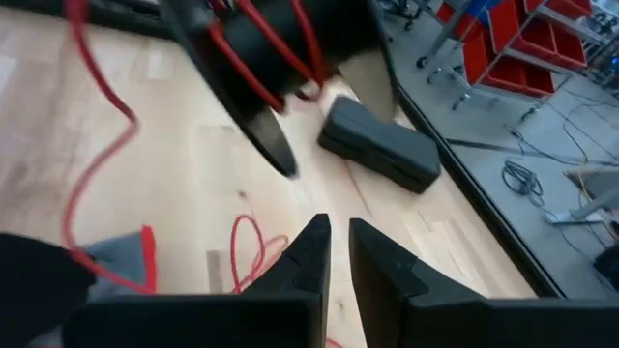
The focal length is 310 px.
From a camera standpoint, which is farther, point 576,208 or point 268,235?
point 576,208

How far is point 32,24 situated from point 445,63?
3.360 metres

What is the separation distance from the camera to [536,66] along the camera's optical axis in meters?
2.894

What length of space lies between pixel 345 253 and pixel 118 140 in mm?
236

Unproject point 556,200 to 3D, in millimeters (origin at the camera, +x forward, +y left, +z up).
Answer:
(2321, -1841, -187)

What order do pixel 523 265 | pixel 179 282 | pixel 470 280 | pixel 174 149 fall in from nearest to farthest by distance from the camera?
pixel 179 282 → pixel 174 149 → pixel 470 280 → pixel 523 265

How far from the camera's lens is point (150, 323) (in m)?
0.035

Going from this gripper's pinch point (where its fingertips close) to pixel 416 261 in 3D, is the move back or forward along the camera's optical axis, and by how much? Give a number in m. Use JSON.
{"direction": "back", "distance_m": 0.036}

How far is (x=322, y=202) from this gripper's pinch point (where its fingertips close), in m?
0.221

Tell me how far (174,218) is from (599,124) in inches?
208.00

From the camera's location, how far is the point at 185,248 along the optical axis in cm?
24.1

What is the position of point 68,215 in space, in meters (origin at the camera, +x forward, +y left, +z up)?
(0.219, 0.172, -0.028)

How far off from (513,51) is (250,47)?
10.114ft

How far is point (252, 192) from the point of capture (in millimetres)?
304

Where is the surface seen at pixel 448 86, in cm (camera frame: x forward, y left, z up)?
(313.9, -138.4, 89.9)

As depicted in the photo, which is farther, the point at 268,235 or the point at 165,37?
the point at 165,37

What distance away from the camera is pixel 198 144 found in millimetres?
321

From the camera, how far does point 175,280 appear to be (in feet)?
0.730

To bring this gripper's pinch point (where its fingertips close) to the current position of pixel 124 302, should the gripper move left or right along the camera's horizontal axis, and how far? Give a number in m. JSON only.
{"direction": "left", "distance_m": 0.031}

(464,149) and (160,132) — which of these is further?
(464,149)

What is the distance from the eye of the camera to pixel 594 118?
4.002 m

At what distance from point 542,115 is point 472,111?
4.631ft

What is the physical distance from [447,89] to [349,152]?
3.097m

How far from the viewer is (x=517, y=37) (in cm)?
239.8

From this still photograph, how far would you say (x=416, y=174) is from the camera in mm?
384

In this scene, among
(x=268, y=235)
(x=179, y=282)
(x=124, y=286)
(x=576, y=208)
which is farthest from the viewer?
(x=576, y=208)

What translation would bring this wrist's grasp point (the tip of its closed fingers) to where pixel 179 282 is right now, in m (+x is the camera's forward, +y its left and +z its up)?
(0.114, 0.105, -0.058)
